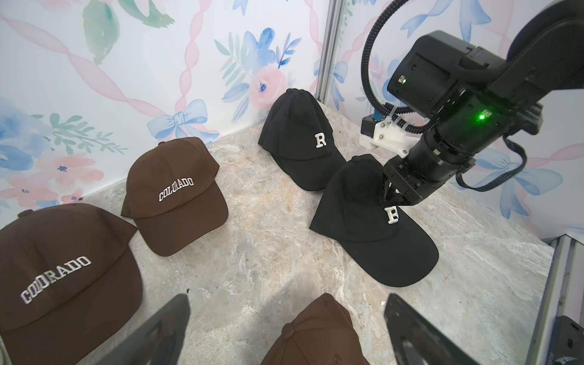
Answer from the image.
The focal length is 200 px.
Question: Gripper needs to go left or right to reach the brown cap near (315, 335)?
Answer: Pretty sure it's right.

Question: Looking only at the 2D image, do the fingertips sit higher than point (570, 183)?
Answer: No.

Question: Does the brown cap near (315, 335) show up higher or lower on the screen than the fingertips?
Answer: The brown cap near (315, 335) is lower in the photo.

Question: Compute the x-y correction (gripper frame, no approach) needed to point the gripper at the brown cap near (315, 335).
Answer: Move 1.2 in to the right and 6.3 in down.

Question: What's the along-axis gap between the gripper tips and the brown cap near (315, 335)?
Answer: 2.8 in along the approach axis.

